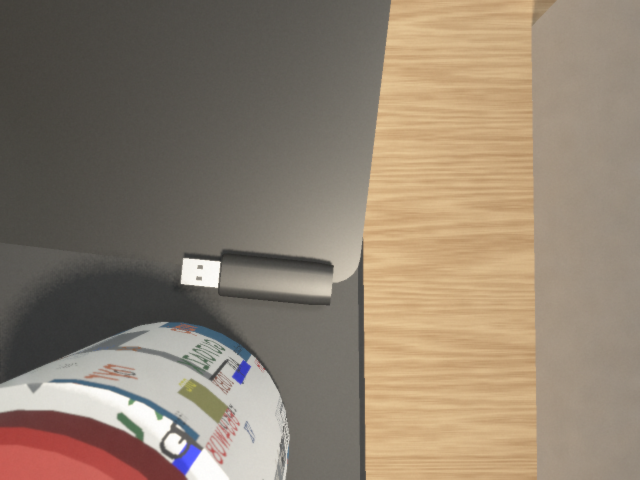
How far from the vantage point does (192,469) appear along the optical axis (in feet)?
0.386

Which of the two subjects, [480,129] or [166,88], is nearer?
[166,88]

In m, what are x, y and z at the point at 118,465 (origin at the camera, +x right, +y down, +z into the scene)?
(-0.030, 0.033, 0.102)

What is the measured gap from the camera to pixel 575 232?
0.906 m

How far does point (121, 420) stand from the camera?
0.118 m

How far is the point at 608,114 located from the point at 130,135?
0.706 metres

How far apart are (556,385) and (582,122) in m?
0.372

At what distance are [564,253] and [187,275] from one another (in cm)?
82.4

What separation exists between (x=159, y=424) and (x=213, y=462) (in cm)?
1.1

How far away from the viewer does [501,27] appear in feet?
3.560

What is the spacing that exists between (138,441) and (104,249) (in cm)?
12.2

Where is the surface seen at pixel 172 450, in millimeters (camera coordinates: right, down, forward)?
(-25, 36, 118)

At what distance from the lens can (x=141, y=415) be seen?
119 mm

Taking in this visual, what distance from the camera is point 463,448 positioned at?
107.9 cm

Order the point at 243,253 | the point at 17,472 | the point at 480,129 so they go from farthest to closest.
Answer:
1. the point at 480,129
2. the point at 243,253
3. the point at 17,472

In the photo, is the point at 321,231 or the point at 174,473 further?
the point at 321,231

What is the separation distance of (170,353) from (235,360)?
0.032 metres

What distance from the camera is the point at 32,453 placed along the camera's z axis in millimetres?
101

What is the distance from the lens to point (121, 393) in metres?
0.122

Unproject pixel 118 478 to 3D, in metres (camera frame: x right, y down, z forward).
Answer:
(-0.029, 0.035, 0.101)

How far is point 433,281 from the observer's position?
1081 millimetres

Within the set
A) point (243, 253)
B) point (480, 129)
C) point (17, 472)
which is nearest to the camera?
point (17, 472)
